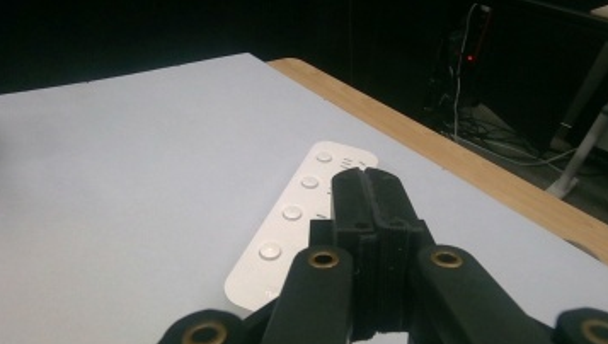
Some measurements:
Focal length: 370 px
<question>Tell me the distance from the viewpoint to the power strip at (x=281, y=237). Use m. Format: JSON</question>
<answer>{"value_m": 0.275}</answer>
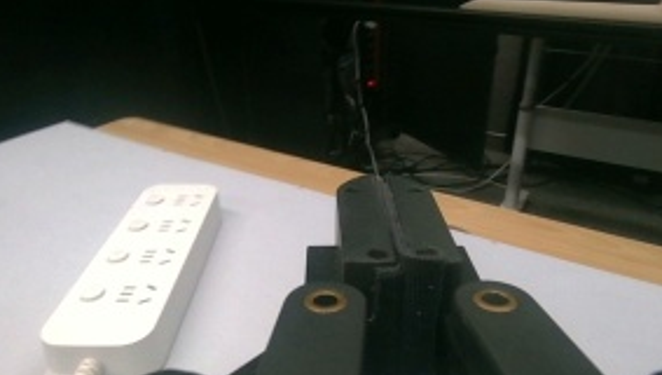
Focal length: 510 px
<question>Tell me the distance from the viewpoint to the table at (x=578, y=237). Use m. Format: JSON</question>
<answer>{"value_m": 0.484}</answer>
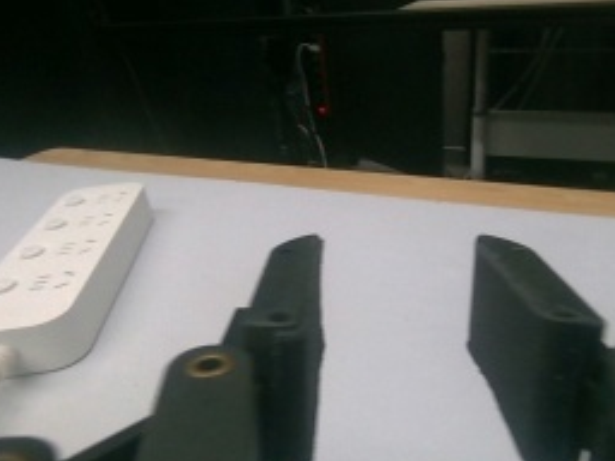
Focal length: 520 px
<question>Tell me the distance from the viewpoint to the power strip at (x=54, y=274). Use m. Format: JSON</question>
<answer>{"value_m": 0.327}</answer>
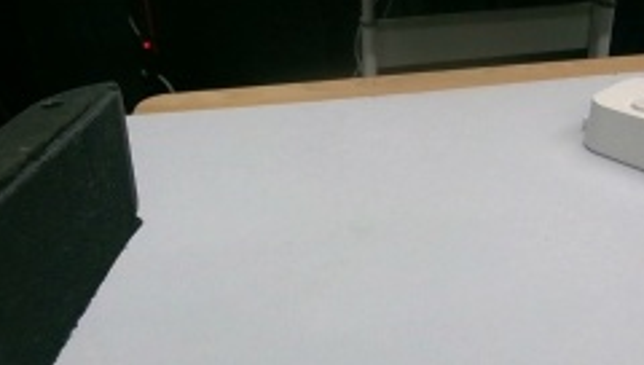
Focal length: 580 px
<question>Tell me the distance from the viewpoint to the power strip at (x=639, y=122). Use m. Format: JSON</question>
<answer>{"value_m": 0.320}</answer>
